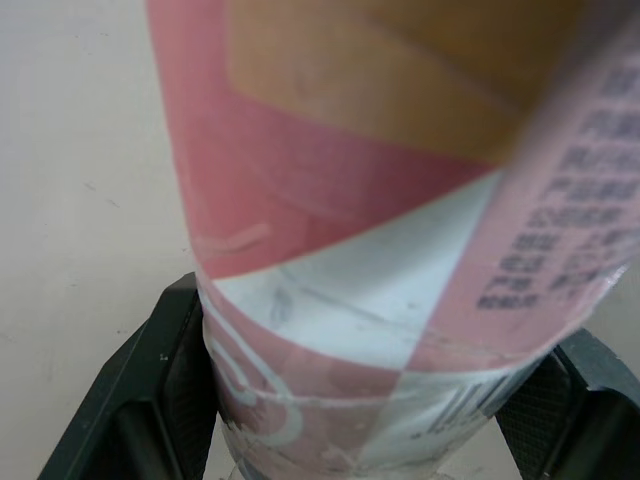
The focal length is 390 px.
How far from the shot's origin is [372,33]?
4.8cm

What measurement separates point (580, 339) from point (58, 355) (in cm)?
11.4

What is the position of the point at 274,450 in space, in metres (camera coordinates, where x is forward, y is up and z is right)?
(0.065, -0.035, -0.008)

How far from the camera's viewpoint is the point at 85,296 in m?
0.102

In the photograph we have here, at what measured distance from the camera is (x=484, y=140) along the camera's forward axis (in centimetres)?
4.8

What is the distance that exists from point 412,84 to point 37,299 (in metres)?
0.105

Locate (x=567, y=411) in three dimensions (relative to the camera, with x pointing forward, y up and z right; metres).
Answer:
(0.061, -0.027, 0.039)

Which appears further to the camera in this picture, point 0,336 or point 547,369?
point 0,336

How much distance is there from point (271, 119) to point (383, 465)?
56 mm

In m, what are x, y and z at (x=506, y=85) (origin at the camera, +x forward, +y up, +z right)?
(0.047, 0.019, 0.022)

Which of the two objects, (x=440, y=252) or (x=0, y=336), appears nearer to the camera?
(x=440, y=252)

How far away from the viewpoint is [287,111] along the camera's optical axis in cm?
5.2

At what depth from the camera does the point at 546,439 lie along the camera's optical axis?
0.065m

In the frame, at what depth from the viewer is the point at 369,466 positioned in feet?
0.204

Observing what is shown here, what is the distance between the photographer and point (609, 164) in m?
0.051

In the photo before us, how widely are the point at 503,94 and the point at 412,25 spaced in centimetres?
1.4

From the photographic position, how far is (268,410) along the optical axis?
6.1 centimetres

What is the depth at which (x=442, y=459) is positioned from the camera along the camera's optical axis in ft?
0.226

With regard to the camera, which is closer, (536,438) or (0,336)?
(536,438)

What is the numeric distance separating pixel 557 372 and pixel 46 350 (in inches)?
4.41

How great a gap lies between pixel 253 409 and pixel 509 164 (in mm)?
53
